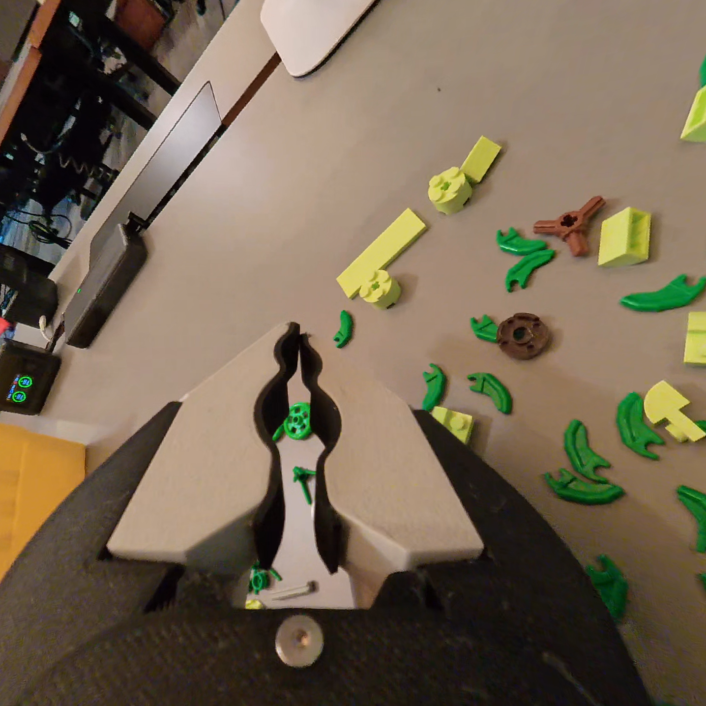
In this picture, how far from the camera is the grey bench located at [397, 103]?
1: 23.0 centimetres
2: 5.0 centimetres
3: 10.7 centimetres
1
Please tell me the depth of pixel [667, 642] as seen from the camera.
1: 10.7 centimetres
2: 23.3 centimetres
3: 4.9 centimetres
1
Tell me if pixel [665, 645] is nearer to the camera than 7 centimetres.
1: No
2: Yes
1
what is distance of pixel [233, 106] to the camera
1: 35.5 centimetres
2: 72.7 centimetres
1
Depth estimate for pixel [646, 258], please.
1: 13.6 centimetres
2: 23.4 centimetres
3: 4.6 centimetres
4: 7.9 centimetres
1
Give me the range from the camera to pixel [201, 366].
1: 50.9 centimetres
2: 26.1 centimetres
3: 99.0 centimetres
2
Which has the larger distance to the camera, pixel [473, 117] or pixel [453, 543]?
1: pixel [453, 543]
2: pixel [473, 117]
2
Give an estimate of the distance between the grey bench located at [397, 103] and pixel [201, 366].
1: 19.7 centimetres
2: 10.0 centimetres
1
